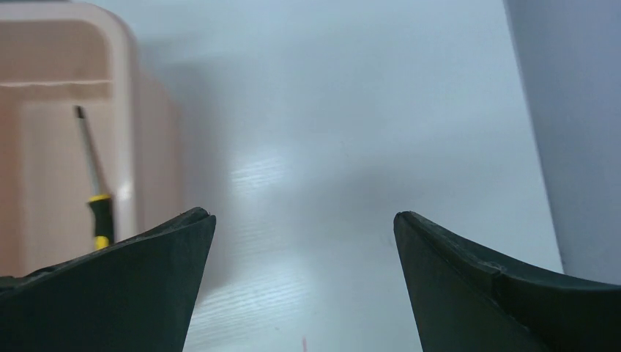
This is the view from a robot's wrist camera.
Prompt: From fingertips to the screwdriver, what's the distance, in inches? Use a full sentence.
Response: Right now, the screwdriver is 10.8 in from the gripper tips.

